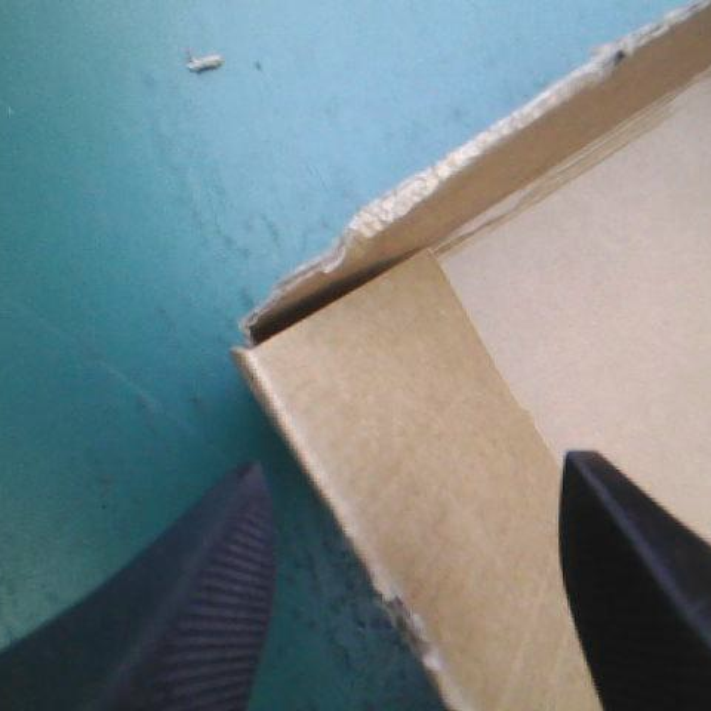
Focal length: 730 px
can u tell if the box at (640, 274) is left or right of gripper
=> Hmm, right.
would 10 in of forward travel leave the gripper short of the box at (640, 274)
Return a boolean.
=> false
